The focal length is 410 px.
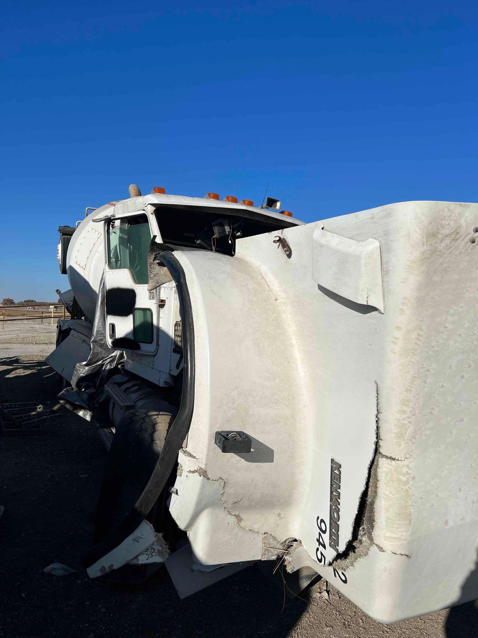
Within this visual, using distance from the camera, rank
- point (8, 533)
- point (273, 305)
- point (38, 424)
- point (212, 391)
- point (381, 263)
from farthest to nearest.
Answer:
point (38, 424) > point (8, 533) > point (273, 305) > point (212, 391) > point (381, 263)

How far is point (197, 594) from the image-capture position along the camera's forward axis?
2.56 meters

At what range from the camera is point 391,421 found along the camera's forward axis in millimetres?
1544

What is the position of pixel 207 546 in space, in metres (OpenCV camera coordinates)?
(-0.14, 1.04, 1.87)

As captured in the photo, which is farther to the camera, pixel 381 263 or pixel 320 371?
pixel 320 371

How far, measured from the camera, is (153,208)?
335 cm

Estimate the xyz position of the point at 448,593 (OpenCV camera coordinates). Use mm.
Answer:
(878, 1149, 1725)

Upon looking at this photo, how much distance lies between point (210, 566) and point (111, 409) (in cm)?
184

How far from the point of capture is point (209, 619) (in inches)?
91.7

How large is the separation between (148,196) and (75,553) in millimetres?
2707

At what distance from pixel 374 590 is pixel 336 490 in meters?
0.38

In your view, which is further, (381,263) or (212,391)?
(212,391)

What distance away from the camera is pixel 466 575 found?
5.73 ft

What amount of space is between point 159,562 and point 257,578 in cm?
74

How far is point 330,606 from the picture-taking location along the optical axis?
248 centimetres

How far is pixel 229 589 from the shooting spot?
2629mm

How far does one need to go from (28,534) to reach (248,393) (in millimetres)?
2371

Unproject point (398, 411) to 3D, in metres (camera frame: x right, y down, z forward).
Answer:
(0.59, 0.34, 1.53)

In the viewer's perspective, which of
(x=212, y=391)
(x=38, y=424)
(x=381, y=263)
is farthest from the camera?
(x=38, y=424)

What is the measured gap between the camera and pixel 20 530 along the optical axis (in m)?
3.12

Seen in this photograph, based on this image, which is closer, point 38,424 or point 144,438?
point 144,438

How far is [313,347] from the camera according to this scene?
6.39 feet

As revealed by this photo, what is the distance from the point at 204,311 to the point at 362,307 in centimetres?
73
